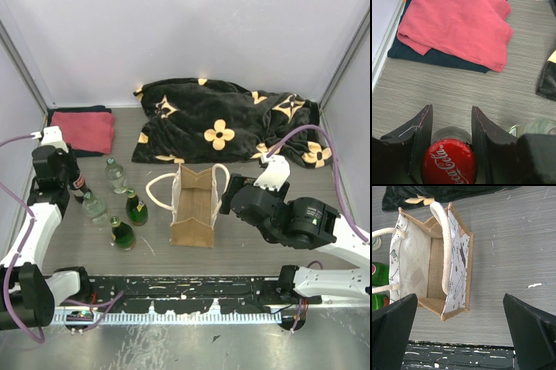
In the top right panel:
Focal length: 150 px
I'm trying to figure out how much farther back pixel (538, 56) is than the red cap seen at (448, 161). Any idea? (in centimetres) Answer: ~30 centimetres.
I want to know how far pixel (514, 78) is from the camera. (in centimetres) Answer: ~35 centimetres.
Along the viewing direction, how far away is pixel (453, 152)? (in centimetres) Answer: ~7 centimetres.
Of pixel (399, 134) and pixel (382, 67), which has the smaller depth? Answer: Pixel (399, 134).
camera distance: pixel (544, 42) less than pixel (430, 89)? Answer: No.
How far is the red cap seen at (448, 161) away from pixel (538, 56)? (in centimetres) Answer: ~37 centimetres.
